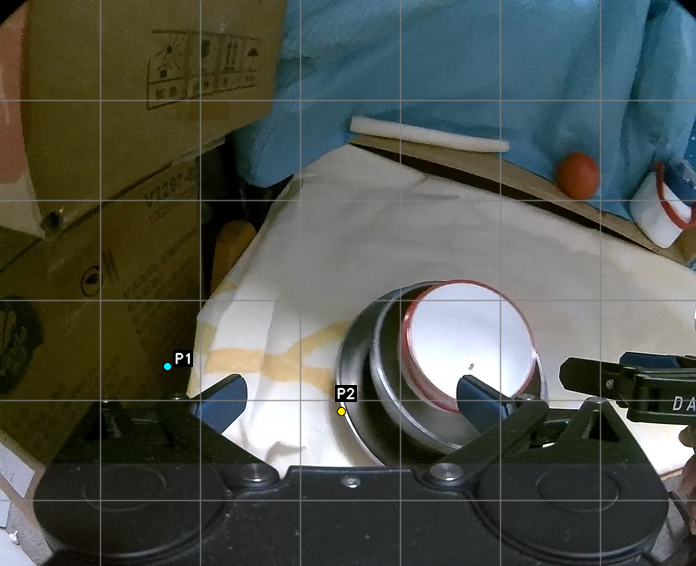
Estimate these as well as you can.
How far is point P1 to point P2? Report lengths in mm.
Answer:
Somewhere around 136mm.
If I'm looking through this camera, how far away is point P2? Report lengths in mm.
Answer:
Estimated at 207mm.
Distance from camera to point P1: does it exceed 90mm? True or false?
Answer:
True
